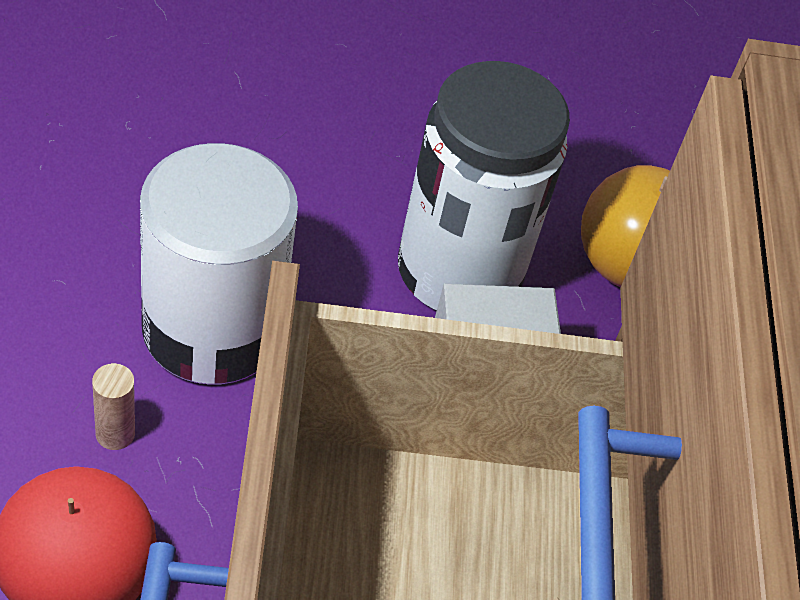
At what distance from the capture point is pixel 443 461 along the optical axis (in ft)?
2.42

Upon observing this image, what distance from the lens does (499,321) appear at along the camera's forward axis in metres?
0.73

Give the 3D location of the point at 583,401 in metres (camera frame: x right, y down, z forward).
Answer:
(0.087, 0.048, 0.692)

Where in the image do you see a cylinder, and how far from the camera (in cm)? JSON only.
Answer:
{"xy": [114, 406], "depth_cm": 69.6}

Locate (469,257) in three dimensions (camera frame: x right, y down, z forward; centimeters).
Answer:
(3.6, -2.2, 75.7)

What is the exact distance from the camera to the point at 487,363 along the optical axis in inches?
26.45

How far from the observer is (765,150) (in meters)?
0.50

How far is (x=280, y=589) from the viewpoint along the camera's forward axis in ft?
2.25

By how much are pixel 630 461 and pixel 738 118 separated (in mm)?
144

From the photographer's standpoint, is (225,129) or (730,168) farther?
(225,129)

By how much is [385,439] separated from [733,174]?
280 mm

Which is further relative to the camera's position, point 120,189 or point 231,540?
point 120,189

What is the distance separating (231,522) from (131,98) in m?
0.29

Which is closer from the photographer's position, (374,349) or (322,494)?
(374,349)

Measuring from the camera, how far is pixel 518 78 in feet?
2.40

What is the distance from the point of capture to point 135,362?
760 millimetres

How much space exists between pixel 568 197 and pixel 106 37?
0.30 m

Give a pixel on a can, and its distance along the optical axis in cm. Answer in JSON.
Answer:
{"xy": [211, 258], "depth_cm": 67.2}

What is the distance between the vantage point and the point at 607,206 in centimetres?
79.5
